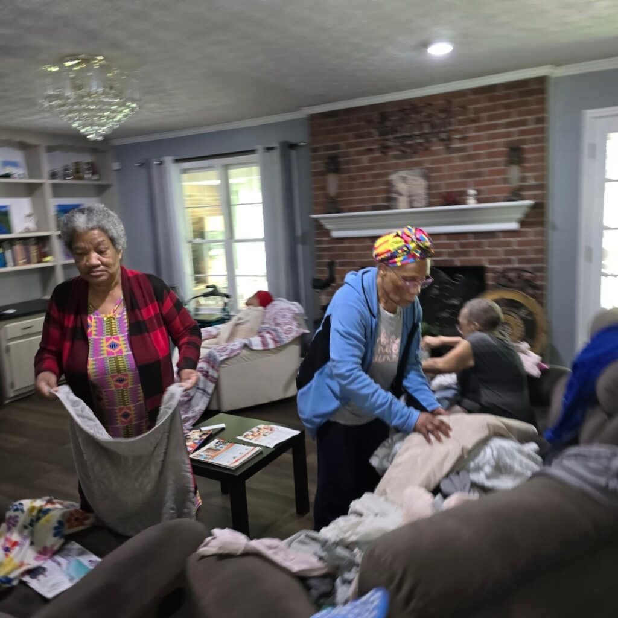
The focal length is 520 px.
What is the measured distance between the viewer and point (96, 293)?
181cm

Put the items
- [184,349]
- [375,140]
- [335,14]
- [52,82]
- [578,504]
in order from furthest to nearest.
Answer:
1. [375,140]
2. [52,82]
3. [335,14]
4. [184,349]
5. [578,504]

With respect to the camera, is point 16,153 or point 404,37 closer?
point 404,37

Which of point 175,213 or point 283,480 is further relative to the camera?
point 175,213

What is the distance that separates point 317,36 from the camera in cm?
264

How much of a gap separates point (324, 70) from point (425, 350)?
6.18ft

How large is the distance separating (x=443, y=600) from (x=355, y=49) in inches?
112

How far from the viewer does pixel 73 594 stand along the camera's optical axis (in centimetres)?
114

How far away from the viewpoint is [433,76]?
361 cm

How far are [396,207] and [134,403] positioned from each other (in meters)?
3.01

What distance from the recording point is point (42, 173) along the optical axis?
16.4ft

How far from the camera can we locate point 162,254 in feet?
17.9

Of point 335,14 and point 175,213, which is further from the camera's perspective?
point 175,213

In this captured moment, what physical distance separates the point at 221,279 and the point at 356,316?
163 inches

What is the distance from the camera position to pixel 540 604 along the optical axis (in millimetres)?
838

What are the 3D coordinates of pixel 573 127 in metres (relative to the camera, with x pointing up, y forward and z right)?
(1.27, 3.60, 1.85)

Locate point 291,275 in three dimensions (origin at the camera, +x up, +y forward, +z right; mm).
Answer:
(314, 4836, -167)

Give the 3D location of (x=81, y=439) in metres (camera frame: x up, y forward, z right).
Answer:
(-0.42, 1.65, -0.73)

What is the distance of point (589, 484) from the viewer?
923 mm

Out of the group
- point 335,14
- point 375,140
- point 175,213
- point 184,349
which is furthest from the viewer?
point 175,213

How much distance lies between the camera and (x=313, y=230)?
4.85 m

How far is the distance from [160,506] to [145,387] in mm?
408

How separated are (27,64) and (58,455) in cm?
235
